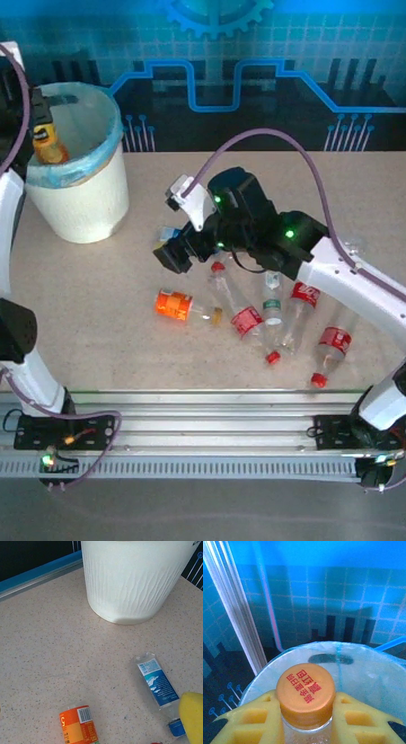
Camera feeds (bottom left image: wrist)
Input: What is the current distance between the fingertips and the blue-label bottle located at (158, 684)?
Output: 296 mm.
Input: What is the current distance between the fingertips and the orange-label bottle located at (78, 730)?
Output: 245 mm.
